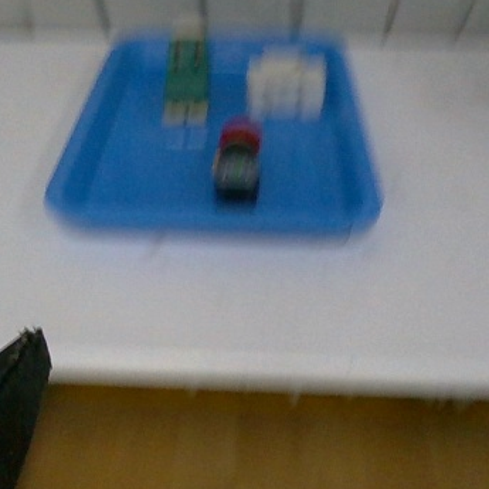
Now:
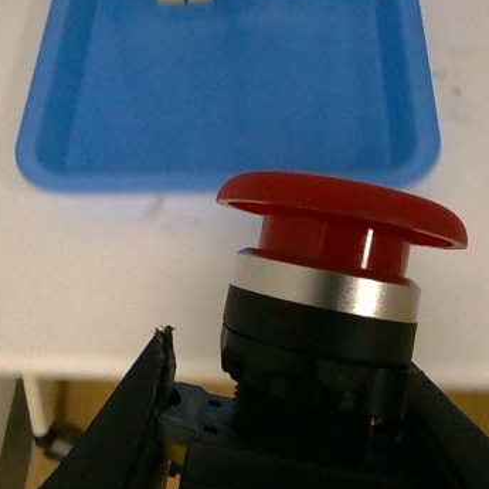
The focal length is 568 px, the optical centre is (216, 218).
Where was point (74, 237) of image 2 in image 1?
[81, 266]
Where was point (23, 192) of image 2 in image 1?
[40, 237]
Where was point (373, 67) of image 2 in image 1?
[330, 166]
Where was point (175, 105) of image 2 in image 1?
[173, 184]
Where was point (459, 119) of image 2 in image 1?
[399, 201]
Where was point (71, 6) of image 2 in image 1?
[96, 117]
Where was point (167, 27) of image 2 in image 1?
[170, 138]
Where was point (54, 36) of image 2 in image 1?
[81, 131]
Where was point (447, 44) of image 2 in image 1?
[386, 157]
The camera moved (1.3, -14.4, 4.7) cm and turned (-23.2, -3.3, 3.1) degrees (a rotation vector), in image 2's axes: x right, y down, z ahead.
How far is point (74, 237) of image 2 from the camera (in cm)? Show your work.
In image 1: (81, 266)
Lens distortion: small
With the camera's turn undone = (81, 266) rotated by (23.2, 3.3, -3.1) degrees = (106, 37)
Shift in y = 37 − 237 = -200 px
Pixels from centre = 37 − 218 = -181 px
Depth = (focal length × move down − pixels from centre × move ahead) / shift = (568 × (-14.4) − (-181) × 4.7) / (-200) = (-8179.2 − (-850.7)) / (-200) = -7328.5 / (-200) = 36.6 cm
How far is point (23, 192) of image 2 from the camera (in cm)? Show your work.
In image 1: (40, 237)
Lens distortion: small
With the camera's turn undone = (40, 237) rotated by (23.2, 3.3, -3.1) degrees = (60, 8)
Shift in y = 8 − 192 = -184 px
Pixels from centre = 8 − 218 = -210 px
Depth = (focal length × move down − pixels from centre × move ahead) / shift = (568 × (-14.4) − (-210) × 4.7) / (-184) = (-8179.2 − (-987)) / (-184) = -7192.2 / (-184) = 39.1 cm
